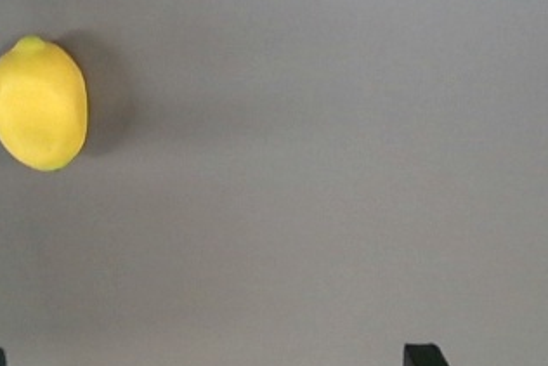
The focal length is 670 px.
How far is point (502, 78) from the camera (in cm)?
48.3
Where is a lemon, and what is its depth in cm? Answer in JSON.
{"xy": [35, 84], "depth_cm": 42.1}
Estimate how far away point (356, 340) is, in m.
0.546
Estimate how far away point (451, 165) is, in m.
0.502
